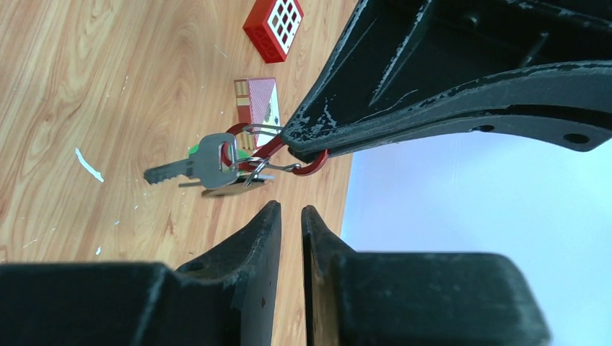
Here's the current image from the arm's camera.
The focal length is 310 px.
the metal key near (x=200, y=166) forward separation from the gripper tips along the gripper's axis	0.6 cm
the metal key near (x=200, y=166) left/right from fingers	left 3.8 cm
